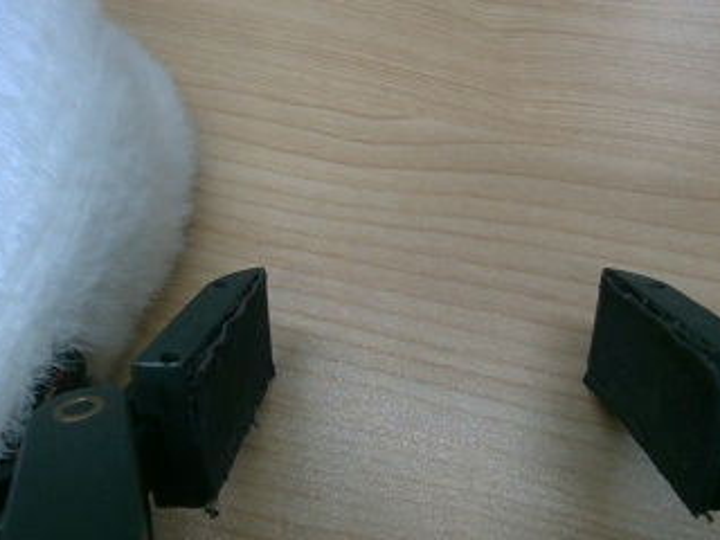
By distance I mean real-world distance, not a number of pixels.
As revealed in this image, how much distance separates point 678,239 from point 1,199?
151 millimetres

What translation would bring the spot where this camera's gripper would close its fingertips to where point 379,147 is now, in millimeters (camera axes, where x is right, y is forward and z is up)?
(-10, 24, 41)

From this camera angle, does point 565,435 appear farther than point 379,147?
No

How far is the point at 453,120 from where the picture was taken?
0.459 feet

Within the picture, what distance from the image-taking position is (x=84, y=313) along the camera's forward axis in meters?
0.104

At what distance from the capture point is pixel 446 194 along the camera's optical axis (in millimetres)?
126

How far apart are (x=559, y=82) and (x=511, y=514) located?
0.398 ft

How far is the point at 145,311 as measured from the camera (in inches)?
4.59

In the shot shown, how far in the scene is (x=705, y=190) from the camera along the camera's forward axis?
123mm

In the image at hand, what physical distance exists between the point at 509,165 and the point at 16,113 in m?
0.114

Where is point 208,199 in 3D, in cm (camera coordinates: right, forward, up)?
(-3.9, 13.0, 1.9)

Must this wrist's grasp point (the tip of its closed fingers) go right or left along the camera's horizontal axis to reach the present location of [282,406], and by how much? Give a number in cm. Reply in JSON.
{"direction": "left", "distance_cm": 3.1}

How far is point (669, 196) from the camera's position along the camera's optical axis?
0.402 ft

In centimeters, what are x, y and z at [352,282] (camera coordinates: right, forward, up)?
(-0.2, 11.6, -0.3)

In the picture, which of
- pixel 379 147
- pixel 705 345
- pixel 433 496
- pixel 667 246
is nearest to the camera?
pixel 705 345

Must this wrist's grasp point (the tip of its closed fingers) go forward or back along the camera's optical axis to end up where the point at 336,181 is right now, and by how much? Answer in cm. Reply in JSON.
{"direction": "forward", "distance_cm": 1.9}

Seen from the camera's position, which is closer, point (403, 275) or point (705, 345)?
point (705, 345)

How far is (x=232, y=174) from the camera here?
13.4 cm

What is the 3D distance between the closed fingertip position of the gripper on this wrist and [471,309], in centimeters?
1.0

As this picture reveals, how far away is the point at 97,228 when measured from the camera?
0.345 feet

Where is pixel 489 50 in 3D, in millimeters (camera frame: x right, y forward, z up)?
(42, 154, 70)

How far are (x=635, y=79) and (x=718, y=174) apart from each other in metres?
0.040

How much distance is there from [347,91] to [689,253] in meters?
0.103

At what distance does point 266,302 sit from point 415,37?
0.373 ft

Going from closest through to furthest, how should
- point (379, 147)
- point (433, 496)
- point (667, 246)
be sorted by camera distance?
point (433, 496) < point (667, 246) < point (379, 147)

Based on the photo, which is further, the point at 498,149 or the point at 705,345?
the point at 498,149

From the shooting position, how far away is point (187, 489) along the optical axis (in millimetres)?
65
